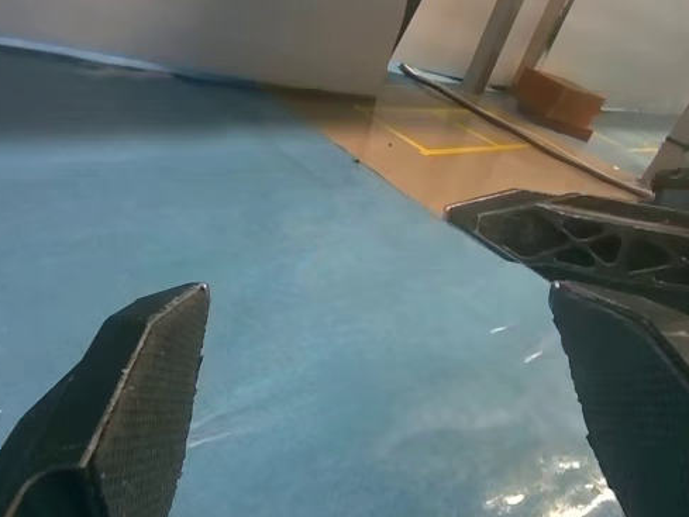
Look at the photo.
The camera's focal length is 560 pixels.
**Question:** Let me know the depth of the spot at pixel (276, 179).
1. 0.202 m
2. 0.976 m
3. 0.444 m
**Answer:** 3.

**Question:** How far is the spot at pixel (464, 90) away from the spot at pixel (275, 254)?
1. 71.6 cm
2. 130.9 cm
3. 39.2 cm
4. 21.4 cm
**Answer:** 1.

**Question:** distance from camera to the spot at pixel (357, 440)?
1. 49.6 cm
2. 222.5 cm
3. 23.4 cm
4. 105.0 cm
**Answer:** 3.

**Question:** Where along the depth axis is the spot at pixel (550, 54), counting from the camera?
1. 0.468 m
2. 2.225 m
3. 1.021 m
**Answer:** 3.

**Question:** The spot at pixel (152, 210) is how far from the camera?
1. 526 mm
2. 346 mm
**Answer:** 2.

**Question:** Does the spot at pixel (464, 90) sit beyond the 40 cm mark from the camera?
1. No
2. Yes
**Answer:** 2.

